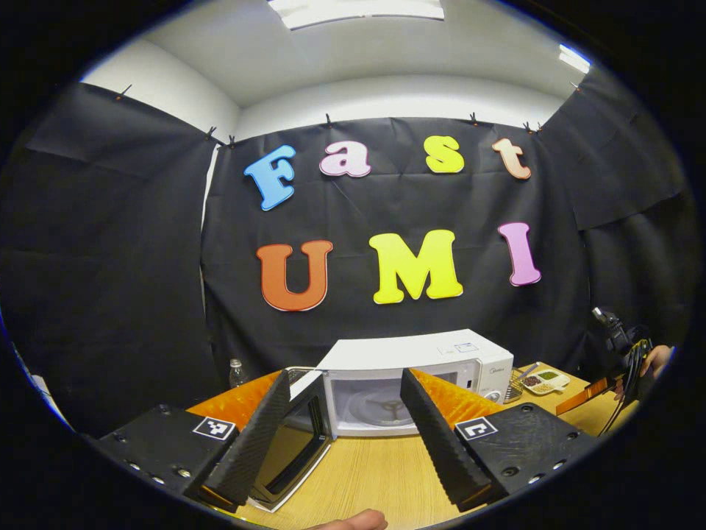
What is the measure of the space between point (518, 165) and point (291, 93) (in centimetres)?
188.5

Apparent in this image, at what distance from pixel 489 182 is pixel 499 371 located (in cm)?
88.1

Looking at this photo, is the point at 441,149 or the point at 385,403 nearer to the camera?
the point at 385,403

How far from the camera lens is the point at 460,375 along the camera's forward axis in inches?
14.65

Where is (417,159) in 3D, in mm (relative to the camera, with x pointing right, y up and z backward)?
(280, 522, -903)

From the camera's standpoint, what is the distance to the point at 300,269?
0.870 metres

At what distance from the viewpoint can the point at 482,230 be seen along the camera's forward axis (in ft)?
2.699

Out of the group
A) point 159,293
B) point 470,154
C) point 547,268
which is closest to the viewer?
point 159,293

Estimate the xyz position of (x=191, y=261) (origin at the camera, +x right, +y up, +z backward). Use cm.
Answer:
(-64.2, 1.7, -77.7)

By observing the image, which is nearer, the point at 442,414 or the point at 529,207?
the point at 442,414

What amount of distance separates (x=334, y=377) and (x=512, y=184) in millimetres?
1099

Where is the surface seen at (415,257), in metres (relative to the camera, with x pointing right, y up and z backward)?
(0.231, 0.033, -0.850)

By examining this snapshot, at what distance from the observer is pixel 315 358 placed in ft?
2.586

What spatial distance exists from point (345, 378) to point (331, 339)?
424 mm

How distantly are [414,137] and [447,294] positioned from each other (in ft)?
2.653

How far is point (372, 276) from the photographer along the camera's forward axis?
33.51 inches

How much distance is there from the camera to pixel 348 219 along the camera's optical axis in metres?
0.892

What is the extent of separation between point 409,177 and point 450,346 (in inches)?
29.41

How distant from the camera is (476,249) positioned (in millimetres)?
818

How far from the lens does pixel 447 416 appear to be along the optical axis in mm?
79

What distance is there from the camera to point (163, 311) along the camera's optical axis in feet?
2.062

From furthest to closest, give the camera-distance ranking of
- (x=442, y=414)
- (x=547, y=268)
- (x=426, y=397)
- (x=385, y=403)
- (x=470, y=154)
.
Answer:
(x=470, y=154) → (x=547, y=268) → (x=385, y=403) → (x=426, y=397) → (x=442, y=414)
